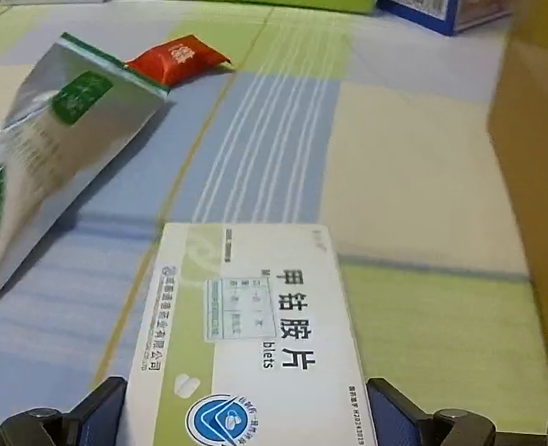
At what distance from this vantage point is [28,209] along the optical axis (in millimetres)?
236

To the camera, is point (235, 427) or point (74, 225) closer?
point (235, 427)

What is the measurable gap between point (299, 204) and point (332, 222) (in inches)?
0.83

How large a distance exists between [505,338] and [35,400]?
198mm

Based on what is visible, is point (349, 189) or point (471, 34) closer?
point (349, 189)

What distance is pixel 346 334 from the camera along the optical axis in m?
0.141

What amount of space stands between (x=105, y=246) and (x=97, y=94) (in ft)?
0.305

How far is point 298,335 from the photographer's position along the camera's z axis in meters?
0.141

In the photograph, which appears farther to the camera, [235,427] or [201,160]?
[201,160]

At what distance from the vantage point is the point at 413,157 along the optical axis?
31.0cm

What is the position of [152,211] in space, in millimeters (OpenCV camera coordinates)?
(-61, -6, 265)

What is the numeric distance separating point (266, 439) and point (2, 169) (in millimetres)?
186

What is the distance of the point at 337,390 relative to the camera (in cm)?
12.8

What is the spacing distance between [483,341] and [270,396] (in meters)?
0.128

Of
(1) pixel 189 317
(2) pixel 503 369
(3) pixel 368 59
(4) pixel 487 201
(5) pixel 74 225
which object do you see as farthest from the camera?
(3) pixel 368 59

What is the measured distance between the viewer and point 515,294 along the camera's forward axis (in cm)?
23.4

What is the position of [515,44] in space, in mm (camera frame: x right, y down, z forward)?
(144, -108, 282)

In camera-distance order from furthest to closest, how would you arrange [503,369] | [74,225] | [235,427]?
[74,225], [503,369], [235,427]

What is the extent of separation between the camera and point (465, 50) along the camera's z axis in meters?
0.442

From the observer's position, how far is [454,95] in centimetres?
37.2

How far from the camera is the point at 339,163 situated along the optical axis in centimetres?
30.1

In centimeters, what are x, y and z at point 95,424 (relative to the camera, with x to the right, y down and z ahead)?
(-3.9, 4.3, 10.5)

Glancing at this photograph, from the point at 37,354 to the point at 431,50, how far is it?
39.1cm
